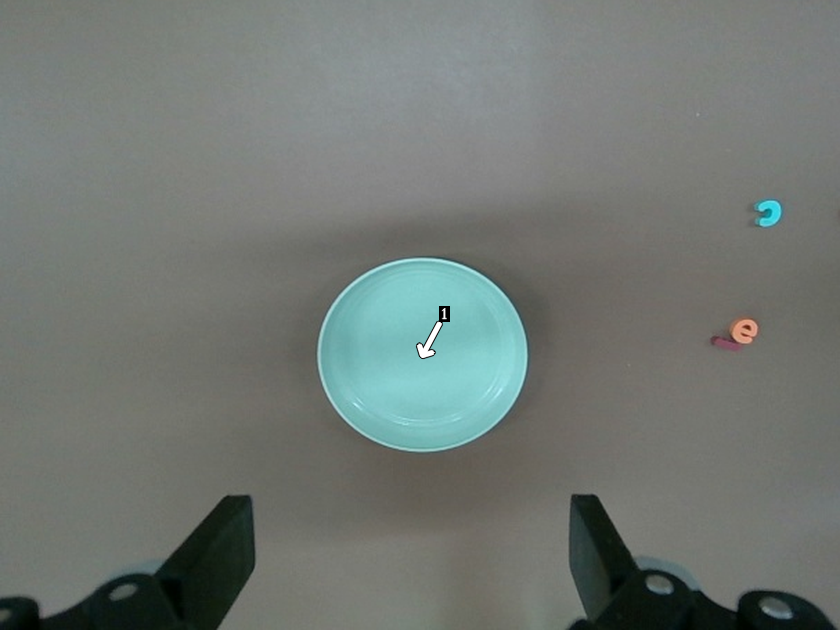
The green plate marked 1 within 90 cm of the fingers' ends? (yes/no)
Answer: Yes
